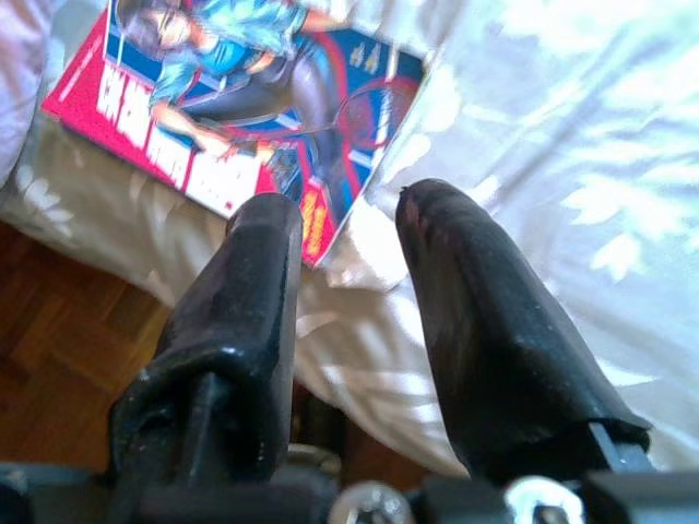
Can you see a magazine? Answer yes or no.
Yes.
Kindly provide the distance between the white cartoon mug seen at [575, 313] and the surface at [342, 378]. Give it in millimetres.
This photo doesn't show any white cartoon mug.
